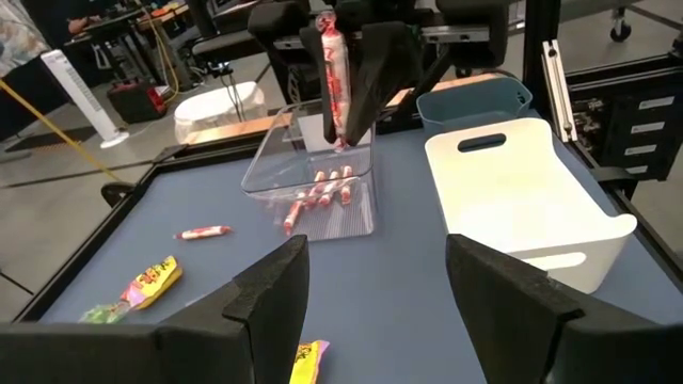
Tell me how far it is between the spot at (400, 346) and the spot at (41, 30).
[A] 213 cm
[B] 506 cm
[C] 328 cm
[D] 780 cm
B
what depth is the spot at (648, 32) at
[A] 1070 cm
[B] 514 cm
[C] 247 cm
C
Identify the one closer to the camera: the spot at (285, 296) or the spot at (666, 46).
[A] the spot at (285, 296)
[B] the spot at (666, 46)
A
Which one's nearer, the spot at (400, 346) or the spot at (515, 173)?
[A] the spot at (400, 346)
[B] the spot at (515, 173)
A
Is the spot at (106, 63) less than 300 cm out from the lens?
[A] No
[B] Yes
A
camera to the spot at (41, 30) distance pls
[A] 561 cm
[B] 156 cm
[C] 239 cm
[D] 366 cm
D
